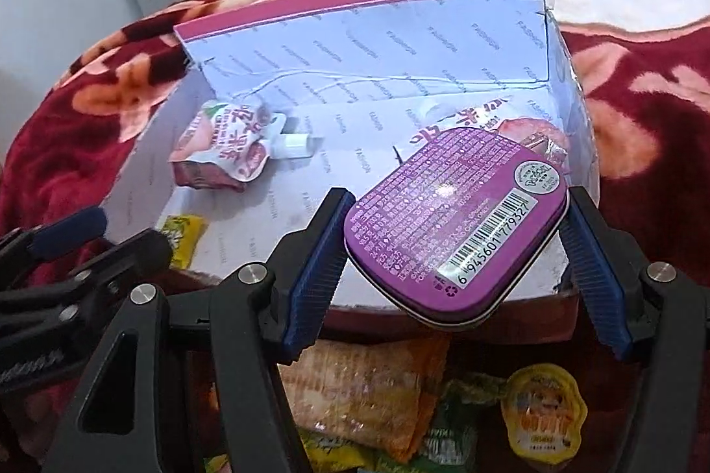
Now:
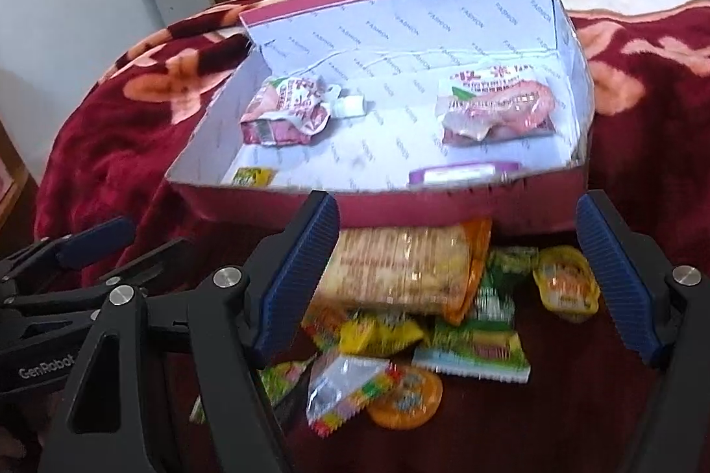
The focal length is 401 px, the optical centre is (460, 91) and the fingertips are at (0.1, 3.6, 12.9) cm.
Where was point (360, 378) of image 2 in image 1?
out of view
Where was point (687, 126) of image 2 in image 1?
[709, 200]
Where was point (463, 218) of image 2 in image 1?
[414, 333]
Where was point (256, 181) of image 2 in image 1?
[185, 236]
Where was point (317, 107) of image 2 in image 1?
[254, 145]
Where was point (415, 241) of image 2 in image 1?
[350, 364]
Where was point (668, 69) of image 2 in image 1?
[686, 117]
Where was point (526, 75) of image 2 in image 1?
[509, 114]
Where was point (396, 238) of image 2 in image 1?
[327, 357]
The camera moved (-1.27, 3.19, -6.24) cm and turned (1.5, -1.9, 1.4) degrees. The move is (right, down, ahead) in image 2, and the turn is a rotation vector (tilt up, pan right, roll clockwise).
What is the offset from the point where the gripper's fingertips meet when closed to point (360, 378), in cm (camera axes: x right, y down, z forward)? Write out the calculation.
Match in image 1: out of view, so can't triangulate
Depth by eye ≈ 13.5 cm
Right of the camera ≈ -4.3 cm
Down from the camera ≈ 12.3 cm
Offset = (right, down, depth) − fingertips = (-4.3, 12.3, 13.5) − (0.1, 3.6, 12.9) = (-4.4, 8.7, 0.6) cm
Would closing now pinch that exact spot? no
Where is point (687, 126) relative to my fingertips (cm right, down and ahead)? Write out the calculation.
Match in image 1: (709, 200)
Lens distortion: too large to triangulate
Depth by eye ≈ 21.1 cm
Right of the camera ≈ 13.6 cm
Down from the camera ≈ 2.1 cm
Offset = (right, down, depth) − fingertips = (13.6, 2.1, 21.1) − (0.1, 3.6, 12.9) = (13.5, -1.5, 8.2) cm
Would closing now pinch that exact spot? no
